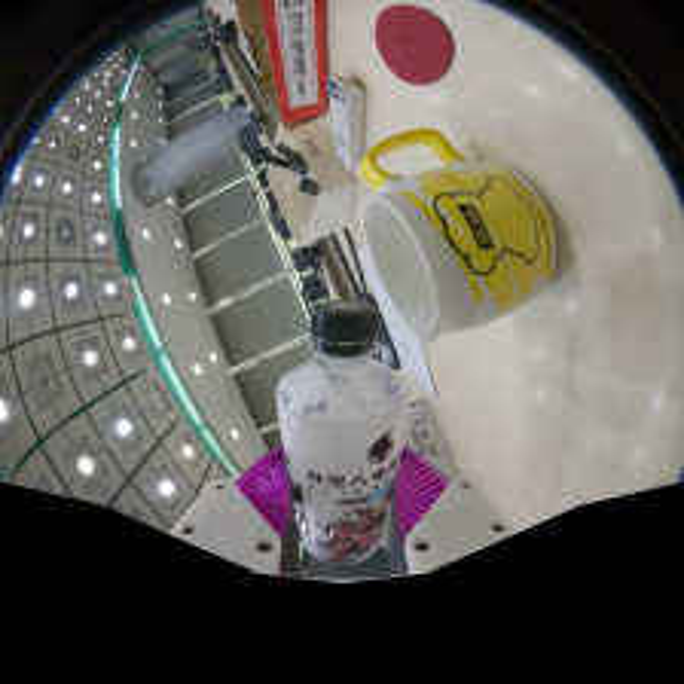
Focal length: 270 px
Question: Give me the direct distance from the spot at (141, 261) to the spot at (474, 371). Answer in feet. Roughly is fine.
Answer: 14

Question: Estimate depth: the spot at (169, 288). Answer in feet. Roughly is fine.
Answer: 12

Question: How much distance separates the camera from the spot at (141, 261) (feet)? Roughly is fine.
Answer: 10

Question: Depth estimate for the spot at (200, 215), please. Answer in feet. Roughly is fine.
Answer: 16

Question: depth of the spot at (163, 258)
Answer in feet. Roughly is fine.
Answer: 12

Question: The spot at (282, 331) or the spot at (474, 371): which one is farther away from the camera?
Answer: spot at (282, 331)

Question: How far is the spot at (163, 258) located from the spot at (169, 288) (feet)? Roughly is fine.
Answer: 2

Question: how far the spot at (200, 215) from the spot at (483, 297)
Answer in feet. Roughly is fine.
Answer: 21

